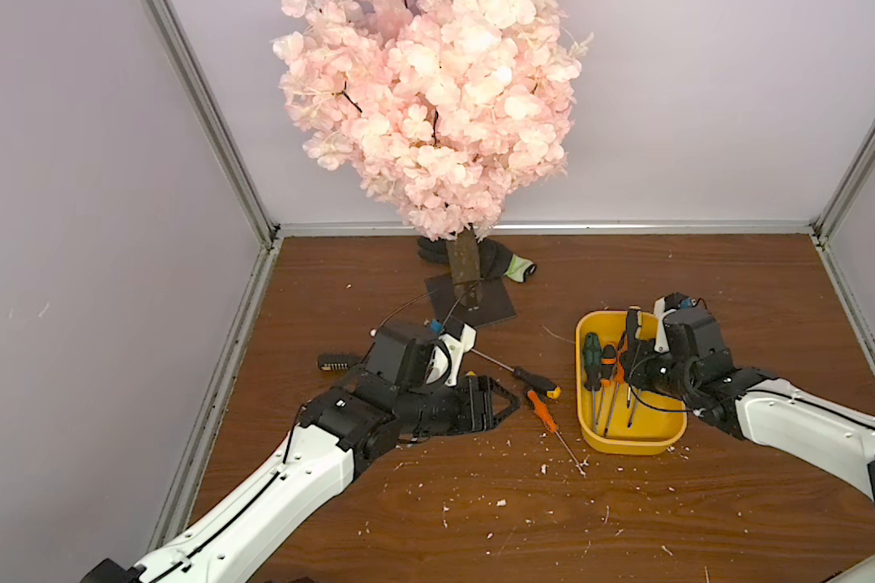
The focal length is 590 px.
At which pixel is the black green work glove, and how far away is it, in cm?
(497, 262), 115.5 cm
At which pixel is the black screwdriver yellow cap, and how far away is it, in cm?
(554, 393), 96.6 cm
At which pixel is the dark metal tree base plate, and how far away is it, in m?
(494, 305), 1.113 m
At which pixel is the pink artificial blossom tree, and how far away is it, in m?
(447, 83), 0.623 m
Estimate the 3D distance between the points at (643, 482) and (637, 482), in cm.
0.9
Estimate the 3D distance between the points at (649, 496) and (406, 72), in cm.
67.9
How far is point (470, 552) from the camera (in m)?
0.834
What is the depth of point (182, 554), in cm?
44.0
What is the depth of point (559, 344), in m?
1.057
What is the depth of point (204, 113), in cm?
102.1
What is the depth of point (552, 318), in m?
1.103
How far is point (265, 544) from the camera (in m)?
0.476
